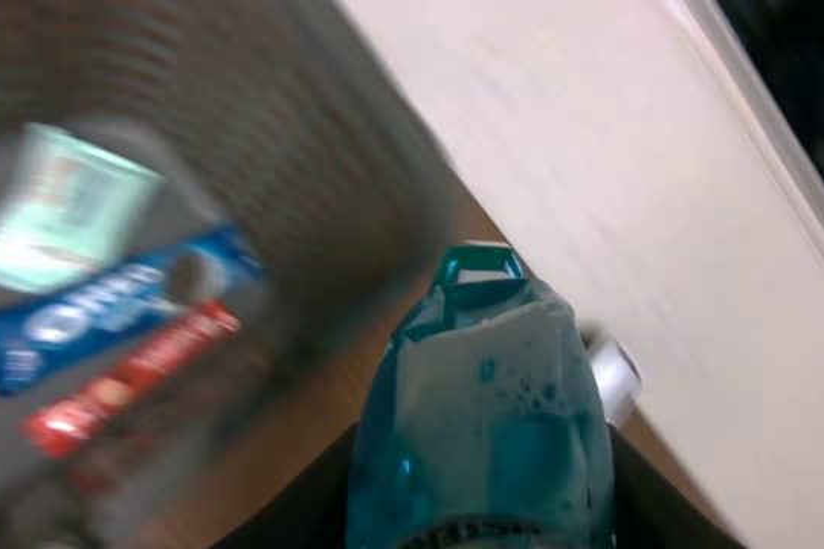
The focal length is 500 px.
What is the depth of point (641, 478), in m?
0.070
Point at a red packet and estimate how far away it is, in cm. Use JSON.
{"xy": [70, 420], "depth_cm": 35.6}
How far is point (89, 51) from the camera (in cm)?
36.2
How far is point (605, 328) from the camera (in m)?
0.752
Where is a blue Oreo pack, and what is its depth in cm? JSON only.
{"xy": [45, 334], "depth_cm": 34.7}
